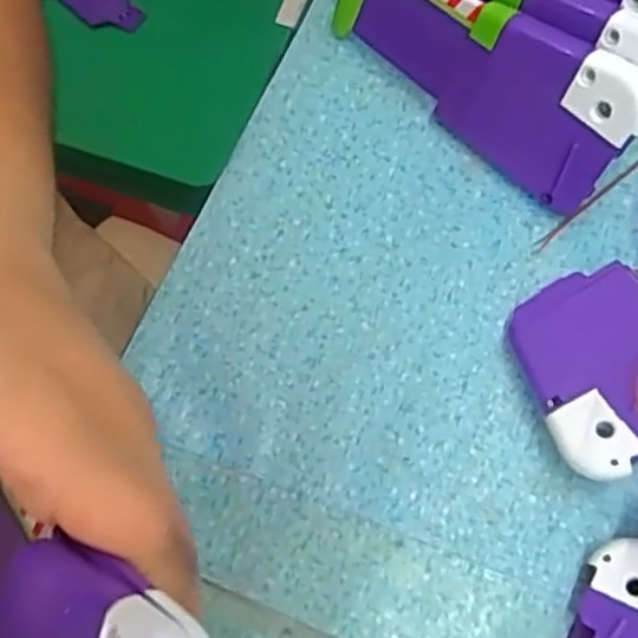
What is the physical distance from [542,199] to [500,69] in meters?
0.047

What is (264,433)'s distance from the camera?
0.829ft

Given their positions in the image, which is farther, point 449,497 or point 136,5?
point 136,5

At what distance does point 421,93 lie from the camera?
0.286 metres

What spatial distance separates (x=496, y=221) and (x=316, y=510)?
0.117 metres

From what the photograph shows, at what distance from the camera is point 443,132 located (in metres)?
0.283

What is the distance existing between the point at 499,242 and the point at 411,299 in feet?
0.122

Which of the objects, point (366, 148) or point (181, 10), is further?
point (181, 10)

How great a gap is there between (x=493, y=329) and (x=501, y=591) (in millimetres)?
84

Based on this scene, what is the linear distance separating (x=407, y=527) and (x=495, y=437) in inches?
1.60

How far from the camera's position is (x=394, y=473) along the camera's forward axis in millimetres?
246

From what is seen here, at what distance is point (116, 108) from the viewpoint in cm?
68.8

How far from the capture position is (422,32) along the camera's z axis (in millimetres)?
272

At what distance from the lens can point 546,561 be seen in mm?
234

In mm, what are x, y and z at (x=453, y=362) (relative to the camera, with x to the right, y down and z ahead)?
(45, 15, 257)

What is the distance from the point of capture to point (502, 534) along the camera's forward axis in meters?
0.238

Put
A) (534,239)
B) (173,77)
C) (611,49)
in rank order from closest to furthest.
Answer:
(611,49) → (534,239) → (173,77)

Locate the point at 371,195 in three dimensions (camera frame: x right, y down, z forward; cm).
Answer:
(2.0, -4.4, 27.8)

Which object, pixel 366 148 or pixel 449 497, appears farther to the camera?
pixel 366 148

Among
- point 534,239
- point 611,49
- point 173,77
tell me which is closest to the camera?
point 611,49

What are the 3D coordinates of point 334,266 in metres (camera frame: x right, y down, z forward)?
(0.006, -0.018, 0.270)

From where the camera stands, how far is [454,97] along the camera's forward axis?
27.3 cm
